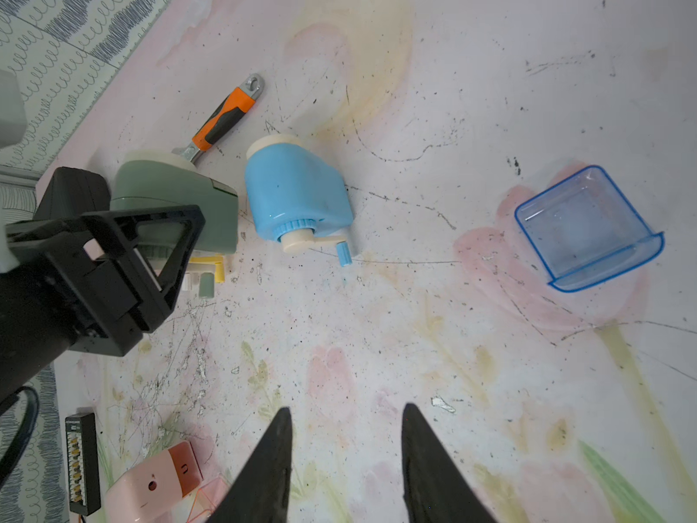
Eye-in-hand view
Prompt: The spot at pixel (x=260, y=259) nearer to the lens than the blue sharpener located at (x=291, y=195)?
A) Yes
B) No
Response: B) No

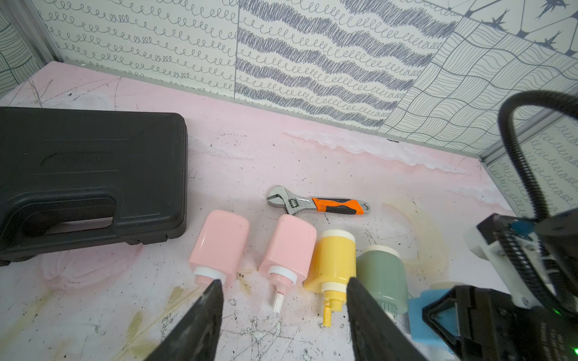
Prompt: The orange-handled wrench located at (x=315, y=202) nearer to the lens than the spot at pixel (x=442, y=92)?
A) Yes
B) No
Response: A) Yes

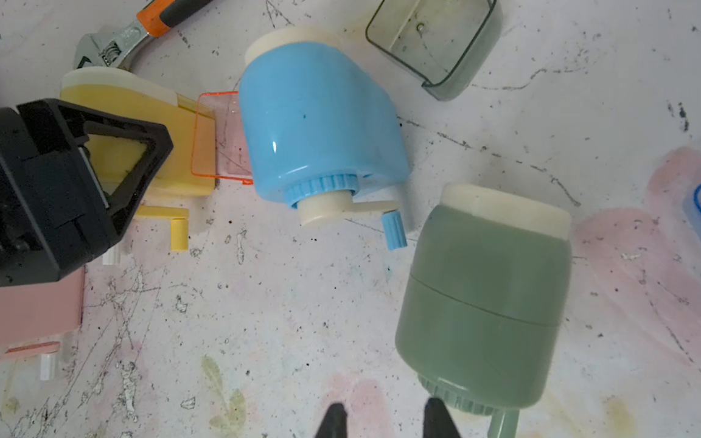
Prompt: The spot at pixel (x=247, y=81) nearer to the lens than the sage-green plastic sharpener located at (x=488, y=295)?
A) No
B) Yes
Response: A) No

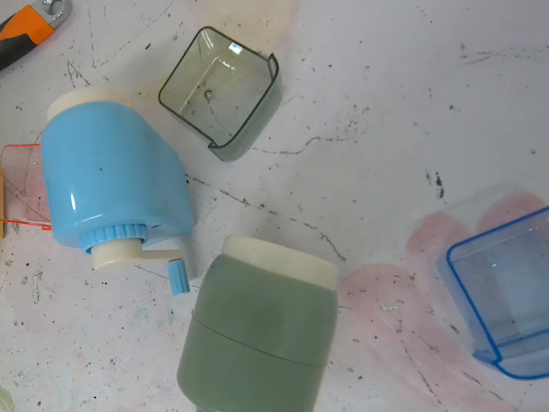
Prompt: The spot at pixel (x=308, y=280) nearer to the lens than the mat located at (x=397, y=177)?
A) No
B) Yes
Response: B) Yes

